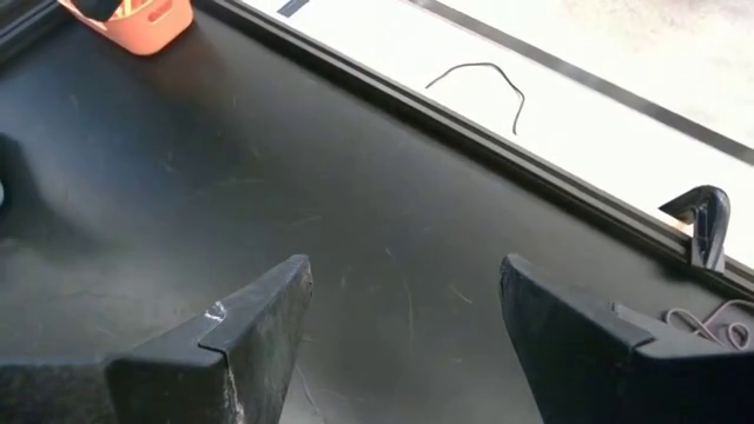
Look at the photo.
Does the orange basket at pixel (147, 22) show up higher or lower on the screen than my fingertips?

In the photo, the orange basket at pixel (147, 22) appears higher than the fingertips.

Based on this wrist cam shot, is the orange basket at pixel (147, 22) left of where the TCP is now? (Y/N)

Y.

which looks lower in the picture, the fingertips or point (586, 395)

In the picture, point (586, 395) appears lower than the fingertips.

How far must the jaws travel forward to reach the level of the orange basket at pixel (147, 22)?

Looks like 35.0 cm.

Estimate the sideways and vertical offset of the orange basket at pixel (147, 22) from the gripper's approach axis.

It's 25.4 cm left and 10.1 cm up.

